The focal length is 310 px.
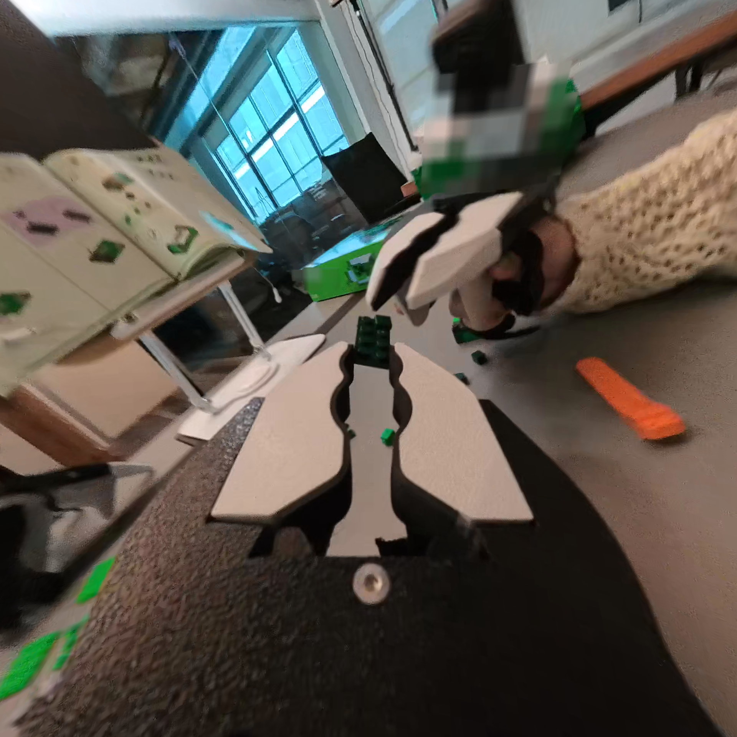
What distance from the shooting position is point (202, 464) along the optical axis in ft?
0.240

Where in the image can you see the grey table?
(598, 498)

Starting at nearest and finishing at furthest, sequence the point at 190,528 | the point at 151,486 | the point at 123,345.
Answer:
the point at 190,528 → the point at 123,345 → the point at 151,486

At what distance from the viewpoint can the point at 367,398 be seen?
0.307 metres

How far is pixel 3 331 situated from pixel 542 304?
0.448 metres

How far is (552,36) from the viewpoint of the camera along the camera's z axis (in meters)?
2.932

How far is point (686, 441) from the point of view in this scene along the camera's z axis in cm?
14.9

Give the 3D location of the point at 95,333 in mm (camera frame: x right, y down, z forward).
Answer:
(-267, -34, 302)

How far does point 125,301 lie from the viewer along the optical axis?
1.056 feet

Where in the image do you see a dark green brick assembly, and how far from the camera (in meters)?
[372,339], 0.141 meters

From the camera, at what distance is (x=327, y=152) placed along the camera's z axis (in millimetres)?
4700

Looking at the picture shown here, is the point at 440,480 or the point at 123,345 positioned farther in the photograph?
the point at 123,345

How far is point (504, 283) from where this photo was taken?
0.183 m

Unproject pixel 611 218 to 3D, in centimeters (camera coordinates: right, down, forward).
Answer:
(16.6, -10.3, 21.2)

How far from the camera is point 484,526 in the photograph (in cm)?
6.2

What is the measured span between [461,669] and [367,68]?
17.006 feet

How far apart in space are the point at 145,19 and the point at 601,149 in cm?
332.7

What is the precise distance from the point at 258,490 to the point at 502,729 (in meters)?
0.053

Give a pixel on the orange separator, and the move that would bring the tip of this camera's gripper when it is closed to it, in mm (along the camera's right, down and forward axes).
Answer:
[630, 399], offset (144, 26, 26)

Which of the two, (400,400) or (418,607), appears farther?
(400,400)
